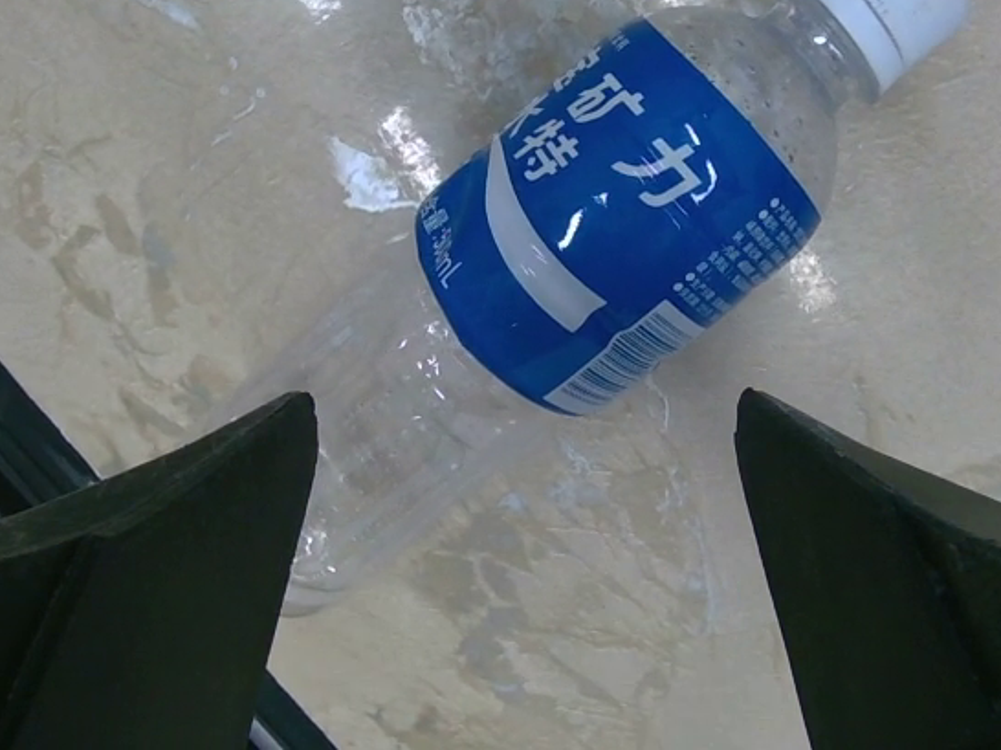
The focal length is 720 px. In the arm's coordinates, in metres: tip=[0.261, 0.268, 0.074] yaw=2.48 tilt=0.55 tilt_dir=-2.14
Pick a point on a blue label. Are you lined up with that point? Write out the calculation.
Blue label: pixel (629, 208)
Going straight down, the gripper lands at: (525, 403)
Error right in the picture ≈ 0.019 m
Error up in the picture ≈ 0.042 m
Picture right, in the arm's axes = (cos(yaw), sin(yaw)) = (cos(2.48), sin(2.48)) = (-0.789, 0.614)
Picture up, in the arm's axes = (-sin(yaw), cos(yaw)) = (-0.614, -0.789)
Move = error right × picture right + error up × picture up = 0.019 × (-0.789, 0.614) + 0.042 × (-0.614, -0.789) = (-0.041, -0.021) m
Goal = tip + move = (0.261, 0.268) + (-0.041, -0.021) = (0.220, 0.247) m
Length of the move = √((-0.041)² + (-0.021)²) = 0.046 m
Lined up (within 0.02 m)? 0.046 ≥ 0.02, so no
